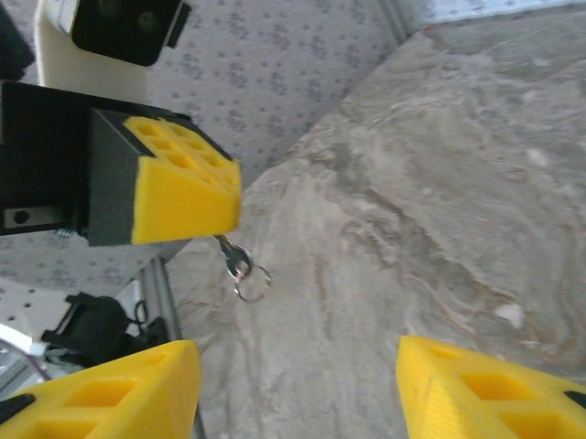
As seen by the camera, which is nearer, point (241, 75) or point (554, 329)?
point (554, 329)

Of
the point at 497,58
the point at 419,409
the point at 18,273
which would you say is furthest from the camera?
the point at 18,273

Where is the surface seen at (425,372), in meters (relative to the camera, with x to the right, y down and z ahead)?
(0.028, 0.032, 0.075)

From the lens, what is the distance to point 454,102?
0.506m

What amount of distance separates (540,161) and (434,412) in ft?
1.232

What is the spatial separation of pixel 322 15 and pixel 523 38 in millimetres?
381

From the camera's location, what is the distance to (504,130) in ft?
1.363

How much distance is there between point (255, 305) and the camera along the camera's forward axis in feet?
1.529

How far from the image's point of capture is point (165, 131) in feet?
0.511

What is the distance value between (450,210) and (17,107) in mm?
371

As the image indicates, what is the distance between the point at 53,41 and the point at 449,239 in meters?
0.347

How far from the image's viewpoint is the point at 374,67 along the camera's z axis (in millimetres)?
814

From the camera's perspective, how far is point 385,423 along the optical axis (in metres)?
0.281

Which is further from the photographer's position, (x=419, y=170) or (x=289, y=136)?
(x=289, y=136)

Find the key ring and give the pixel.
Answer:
(252, 282)

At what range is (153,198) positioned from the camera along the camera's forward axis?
0.431ft

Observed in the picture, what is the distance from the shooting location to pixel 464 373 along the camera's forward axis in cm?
7.1

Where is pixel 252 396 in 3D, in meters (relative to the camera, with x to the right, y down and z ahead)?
(-0.044, 0.186, 0.374)
